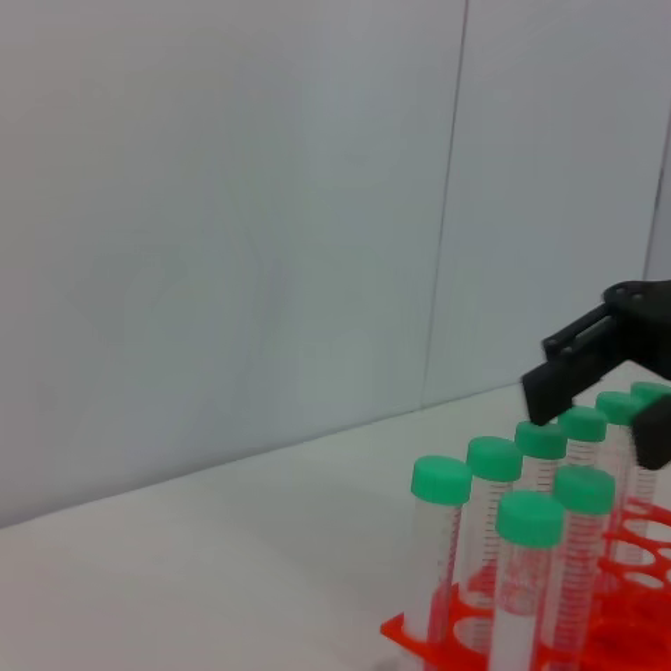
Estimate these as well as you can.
the cap at pixel [531, 516] how wide
[millimetres]
Answer: 21 millimeters.
How much distance separates the camera from the cap at pixel [531, 516]?
[A] 174 millimeters [B] 278 millimeters
Answer: B
